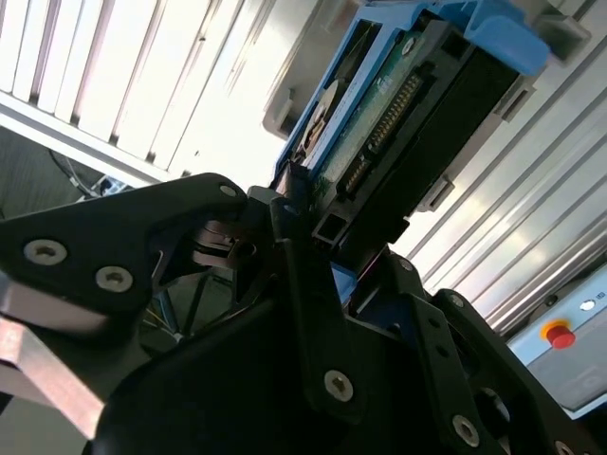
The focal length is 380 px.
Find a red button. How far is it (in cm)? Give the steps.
Pixel: (560, 336)
Edge pixels: (554, 327), (567, 347)
Span in the image = √((567 − 554)² + (347 − 327)²) = 24 px
True span ≈ 2.8 cm
Depth = focal length × true span / span in the image = 380 × 2.8 / 24 = 44.3 cm
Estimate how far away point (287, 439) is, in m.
0.06
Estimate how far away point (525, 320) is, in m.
0.51
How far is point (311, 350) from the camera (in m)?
0.07
